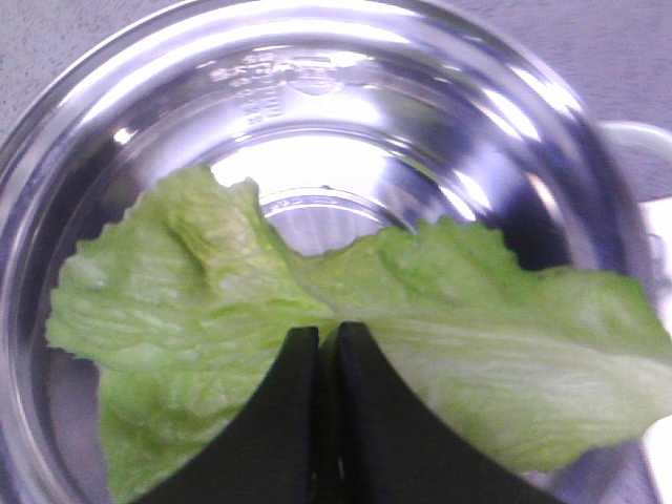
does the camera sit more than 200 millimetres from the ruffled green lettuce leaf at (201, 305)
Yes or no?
No
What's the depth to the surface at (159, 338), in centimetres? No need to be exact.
13 centimetres
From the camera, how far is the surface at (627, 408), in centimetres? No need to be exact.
12 centimetres
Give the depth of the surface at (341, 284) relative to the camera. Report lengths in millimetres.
134 millimetres
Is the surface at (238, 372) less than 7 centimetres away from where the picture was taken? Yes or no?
No
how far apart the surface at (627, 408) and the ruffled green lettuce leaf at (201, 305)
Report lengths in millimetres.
107 millimetres
